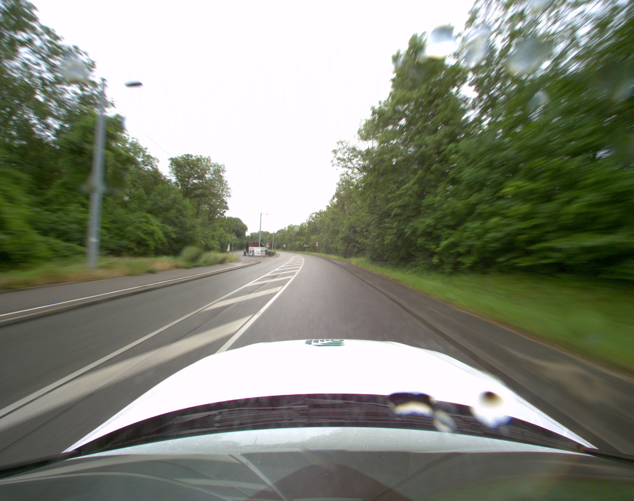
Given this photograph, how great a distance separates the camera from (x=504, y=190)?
25.5ft

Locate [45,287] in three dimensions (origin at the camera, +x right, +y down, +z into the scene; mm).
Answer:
(-9531, 1324, 8206)

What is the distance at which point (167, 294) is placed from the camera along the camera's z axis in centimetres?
857

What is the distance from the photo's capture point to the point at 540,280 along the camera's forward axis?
7.55 m

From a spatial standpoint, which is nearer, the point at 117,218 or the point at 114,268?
the point at 114,268

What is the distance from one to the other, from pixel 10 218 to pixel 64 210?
31.5ft

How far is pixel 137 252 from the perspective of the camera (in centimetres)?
1795

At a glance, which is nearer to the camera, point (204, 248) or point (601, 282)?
point (601, 282)

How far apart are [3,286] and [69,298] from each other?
225cm

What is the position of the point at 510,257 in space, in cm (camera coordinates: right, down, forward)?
(678, 29, 851)

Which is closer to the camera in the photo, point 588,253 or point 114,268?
point 588,253

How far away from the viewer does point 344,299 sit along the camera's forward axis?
24.3ft

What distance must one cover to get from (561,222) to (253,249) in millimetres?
47798

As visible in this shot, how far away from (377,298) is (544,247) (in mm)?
5311

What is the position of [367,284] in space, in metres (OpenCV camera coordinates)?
(2.05, 1.55, 10.65)

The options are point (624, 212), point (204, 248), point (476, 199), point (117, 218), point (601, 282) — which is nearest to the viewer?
point (624, 212)

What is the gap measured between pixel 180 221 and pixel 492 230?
24.8 meters

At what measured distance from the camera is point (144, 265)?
13520 mm

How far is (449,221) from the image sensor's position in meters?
11.3

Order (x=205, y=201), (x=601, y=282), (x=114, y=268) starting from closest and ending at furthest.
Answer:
(x=601, y=282) → (x=114, y=268) → (x=205, y=201)

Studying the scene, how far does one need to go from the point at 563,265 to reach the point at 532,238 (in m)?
1.10

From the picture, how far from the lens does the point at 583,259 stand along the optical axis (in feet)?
20.7

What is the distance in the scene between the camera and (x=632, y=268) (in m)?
5.19
